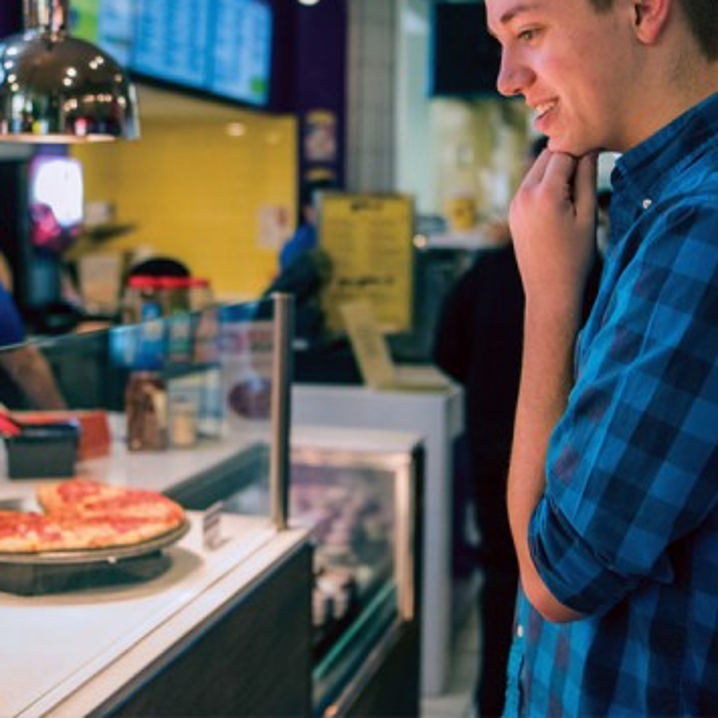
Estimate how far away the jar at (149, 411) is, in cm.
327.0
